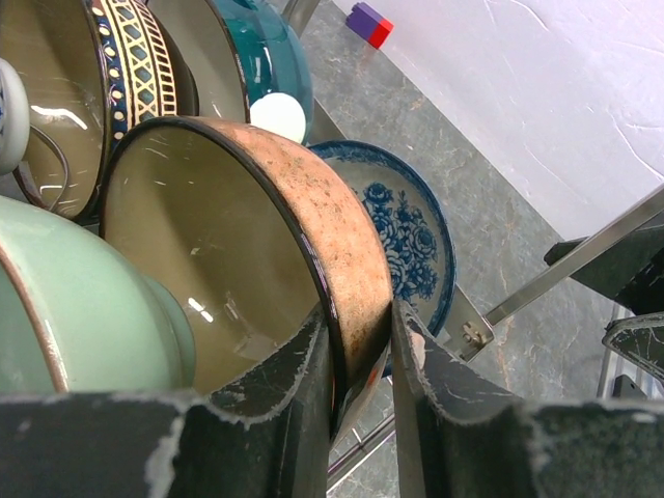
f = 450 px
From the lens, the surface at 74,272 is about 10.3 centimetres away.
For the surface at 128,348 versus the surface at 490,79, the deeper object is the surface at 490,79.
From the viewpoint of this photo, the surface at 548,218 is 63.6 centimetres away.
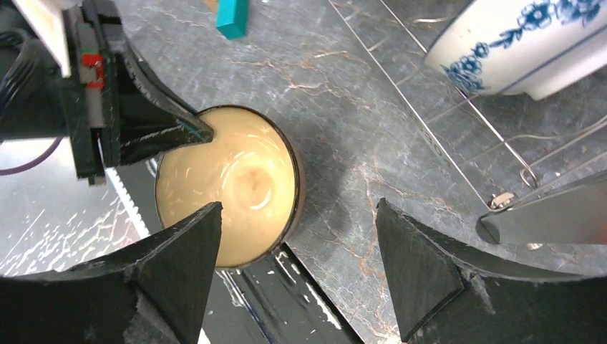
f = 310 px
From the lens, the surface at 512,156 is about 23.4 centimetres away.
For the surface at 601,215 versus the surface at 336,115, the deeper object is the surface at 336,115.
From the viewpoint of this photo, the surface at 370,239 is 26.1 centimetres away.
